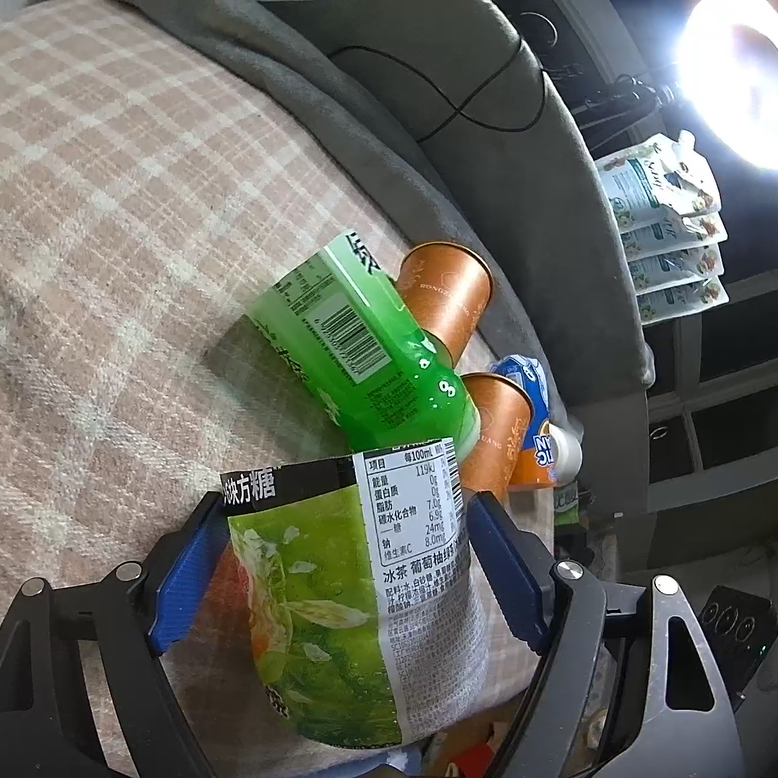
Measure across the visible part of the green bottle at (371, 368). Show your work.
Physical size ≈ 5.4 cm
Edges: (324, 405), (422, 330)
Size in the image = √((422 - 324)² + (405 - 330)²) = 123 px
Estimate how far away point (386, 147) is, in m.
0.250
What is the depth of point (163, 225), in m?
0.137
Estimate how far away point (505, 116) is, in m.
0.224
